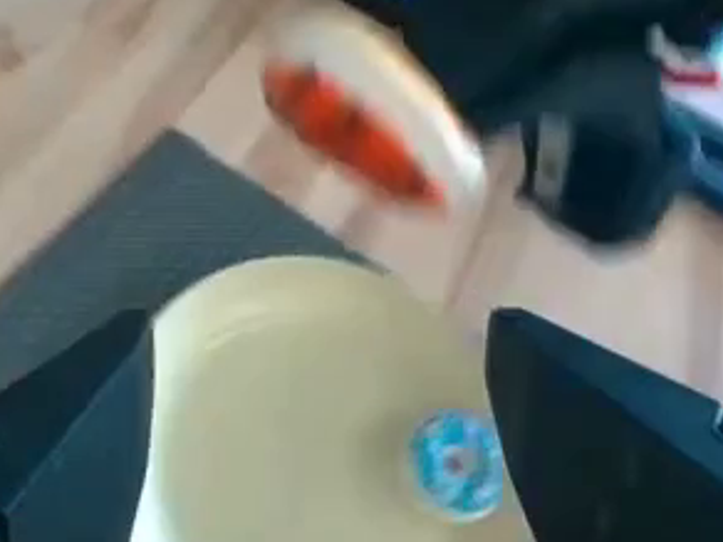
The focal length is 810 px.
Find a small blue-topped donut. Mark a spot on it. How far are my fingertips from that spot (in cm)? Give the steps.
Where the fingertips would meet: at (338, 359), depth ≈ 10.9 cm
Small blue-topped donut: at (456, 461), depth ≈ 36.9 cm
Forward = object depth - fingertip depth = 36.9 - 10.9 = 26.0 cm
Right of the fingertips ≈ 7.9 cm
Down from the fingertips ≈ 9.1 cm
Distance = sqrt(forward^2 + right^2 + down^2) = sqrt(26.0^2 + 7.9^2 + 9.1^2) = 28.7 cm
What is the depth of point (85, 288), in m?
0.384
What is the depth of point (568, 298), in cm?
47.4
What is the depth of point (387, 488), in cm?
36.6
